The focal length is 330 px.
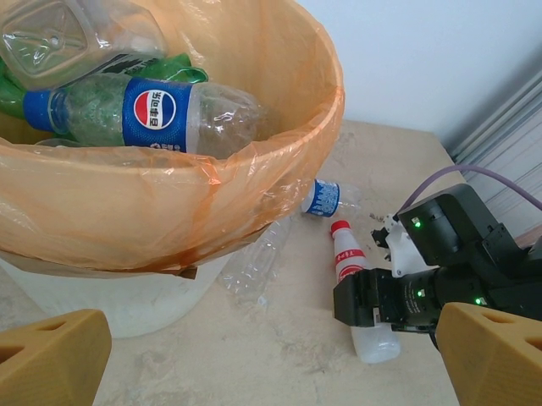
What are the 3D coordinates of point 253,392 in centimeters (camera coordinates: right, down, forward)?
(-1.5, 21.2, 36.1)

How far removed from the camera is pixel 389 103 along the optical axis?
2.485 feet

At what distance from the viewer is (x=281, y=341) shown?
0.406 meters

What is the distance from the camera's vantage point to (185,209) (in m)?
0.143

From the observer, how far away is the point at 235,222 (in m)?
0.166

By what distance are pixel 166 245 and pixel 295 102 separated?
168 mm

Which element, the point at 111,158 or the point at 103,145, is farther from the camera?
the point at 103,145

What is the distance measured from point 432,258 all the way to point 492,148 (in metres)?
0.656

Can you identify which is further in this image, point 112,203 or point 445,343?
point 112,203

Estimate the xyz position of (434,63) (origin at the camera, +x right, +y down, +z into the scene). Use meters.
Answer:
(0.351, -0.289, 0.686)

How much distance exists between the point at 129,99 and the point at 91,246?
106 mm

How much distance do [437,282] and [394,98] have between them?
21.69 inches

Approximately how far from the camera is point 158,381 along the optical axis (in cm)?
33.8

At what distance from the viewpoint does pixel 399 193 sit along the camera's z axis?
661 mm

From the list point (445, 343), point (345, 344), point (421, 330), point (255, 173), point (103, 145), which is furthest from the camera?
point (345, 344)

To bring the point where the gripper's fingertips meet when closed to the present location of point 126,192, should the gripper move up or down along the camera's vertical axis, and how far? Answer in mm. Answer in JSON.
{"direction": "up", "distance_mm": 37}

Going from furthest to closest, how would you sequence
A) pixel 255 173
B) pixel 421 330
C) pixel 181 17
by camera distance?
pixel 421 330 > pixel 181 17 > pixel 255 173

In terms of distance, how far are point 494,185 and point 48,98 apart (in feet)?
2.927

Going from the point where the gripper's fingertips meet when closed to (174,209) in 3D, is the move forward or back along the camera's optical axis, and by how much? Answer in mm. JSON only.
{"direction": "forward", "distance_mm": 47}

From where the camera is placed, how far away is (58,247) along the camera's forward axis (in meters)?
0.153

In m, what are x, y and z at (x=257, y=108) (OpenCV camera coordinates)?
(-0.008, -0.070, 0.250)

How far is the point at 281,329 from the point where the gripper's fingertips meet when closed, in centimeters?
34.6

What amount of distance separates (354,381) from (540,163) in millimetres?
634

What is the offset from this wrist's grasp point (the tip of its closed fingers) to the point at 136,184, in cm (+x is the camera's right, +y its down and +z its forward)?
(-5.0, -4.0, 3.1)

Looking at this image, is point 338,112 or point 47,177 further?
point 338,112

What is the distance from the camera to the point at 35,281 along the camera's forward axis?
21.5 cm

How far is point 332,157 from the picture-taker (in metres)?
0.657
